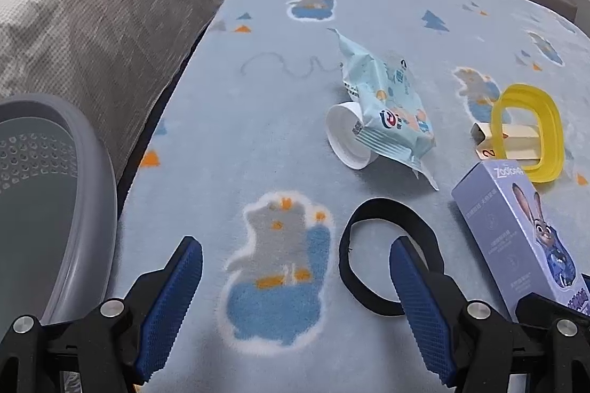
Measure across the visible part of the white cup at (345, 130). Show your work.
Actual span ≈ 4.2 cm
Edge pixels: (337, 105), (360, 169)
Span in the image = √((360 - 337)² + (169 - 105)²) = 68 px
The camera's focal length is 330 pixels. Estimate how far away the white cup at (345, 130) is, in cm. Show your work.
Distance from the camera = focal length × actual span / span in the image = 330 × 4.2 / 68 = 20.4 cm
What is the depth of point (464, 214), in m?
0.165
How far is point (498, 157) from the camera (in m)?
0.199
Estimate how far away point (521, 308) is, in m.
0.124
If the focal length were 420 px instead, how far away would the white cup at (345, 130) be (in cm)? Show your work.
Distance from the camera = focal length × actual span / span in the image = 420 × 4.2 / 68 = 25.9 cm
